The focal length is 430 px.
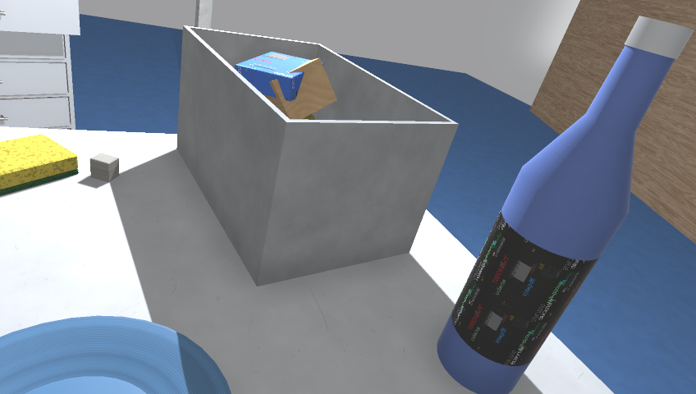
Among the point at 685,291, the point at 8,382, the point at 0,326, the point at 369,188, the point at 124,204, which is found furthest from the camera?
the point at 685,291

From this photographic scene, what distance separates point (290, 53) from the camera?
2.049ft

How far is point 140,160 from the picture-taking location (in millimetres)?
562

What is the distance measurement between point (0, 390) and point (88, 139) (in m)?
0.391

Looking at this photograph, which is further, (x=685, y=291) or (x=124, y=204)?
(x=685, y=291)

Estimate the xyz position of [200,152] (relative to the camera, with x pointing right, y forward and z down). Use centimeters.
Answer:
(-17.9, 52.1, -5.4)

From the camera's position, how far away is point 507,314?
326mm

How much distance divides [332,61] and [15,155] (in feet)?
1.307

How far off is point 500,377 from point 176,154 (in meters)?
0.486

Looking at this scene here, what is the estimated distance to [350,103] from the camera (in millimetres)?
587

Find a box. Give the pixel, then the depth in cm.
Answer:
[272, 71], 51.1 cm

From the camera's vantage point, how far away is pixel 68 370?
0.291m

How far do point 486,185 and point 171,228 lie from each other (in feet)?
8.277

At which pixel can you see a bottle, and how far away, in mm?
(556, 222), 287 mm

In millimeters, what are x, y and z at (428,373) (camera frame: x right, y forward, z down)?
(69, 371, 153)

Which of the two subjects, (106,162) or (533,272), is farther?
(106,162)

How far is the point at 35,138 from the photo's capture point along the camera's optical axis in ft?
1.633

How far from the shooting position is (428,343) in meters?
0.402

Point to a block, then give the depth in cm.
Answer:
(104, 167), 49.2 cm

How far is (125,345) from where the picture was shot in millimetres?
310
